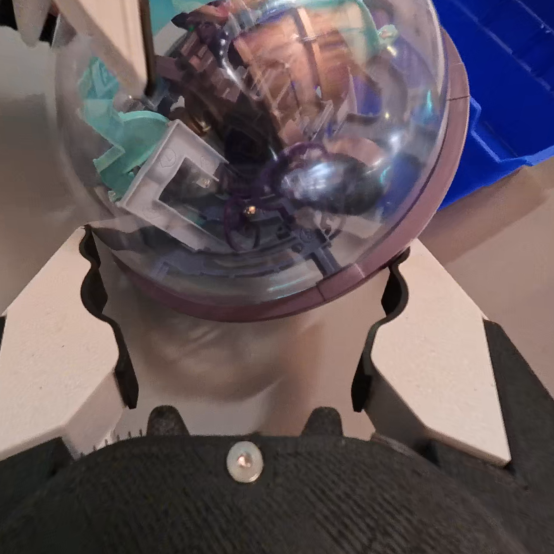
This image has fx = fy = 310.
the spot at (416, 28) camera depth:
3.5 in.
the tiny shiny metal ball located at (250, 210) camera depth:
3.5 in.
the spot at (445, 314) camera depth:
3.5 in.
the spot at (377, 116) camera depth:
3.4 in.
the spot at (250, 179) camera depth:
3.4 in.
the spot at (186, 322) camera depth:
7.1 in.
